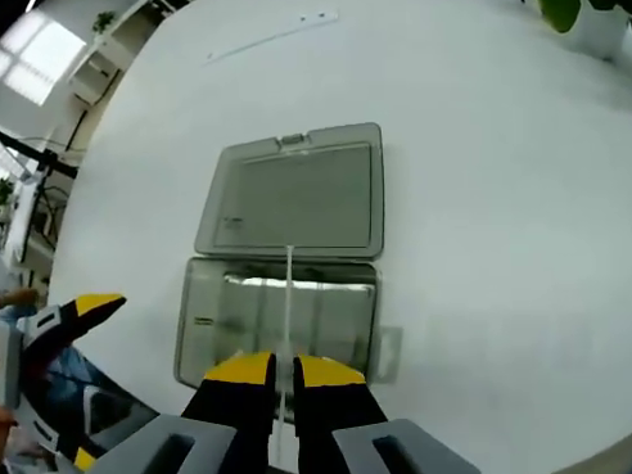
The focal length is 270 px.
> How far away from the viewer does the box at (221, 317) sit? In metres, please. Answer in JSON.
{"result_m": 0.24}
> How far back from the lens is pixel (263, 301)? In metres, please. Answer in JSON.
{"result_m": 0.23}
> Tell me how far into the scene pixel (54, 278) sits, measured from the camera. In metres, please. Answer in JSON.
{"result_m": 0.44}
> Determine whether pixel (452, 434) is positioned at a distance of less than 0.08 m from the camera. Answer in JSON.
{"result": false}
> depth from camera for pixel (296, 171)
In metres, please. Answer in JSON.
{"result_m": 0.23}
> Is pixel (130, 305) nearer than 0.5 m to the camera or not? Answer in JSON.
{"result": true}
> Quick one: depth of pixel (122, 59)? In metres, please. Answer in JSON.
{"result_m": 2.36}
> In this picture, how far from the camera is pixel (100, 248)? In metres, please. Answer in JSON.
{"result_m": 0.36}
